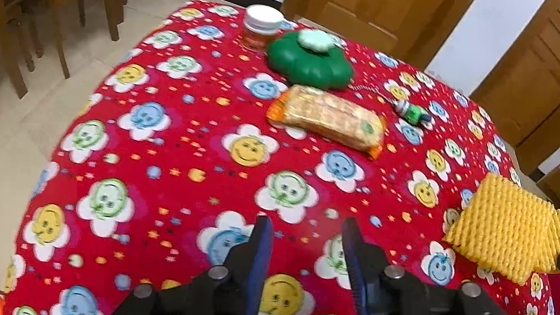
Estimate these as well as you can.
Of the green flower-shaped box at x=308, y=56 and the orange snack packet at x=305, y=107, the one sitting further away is the green flower-shaped box.
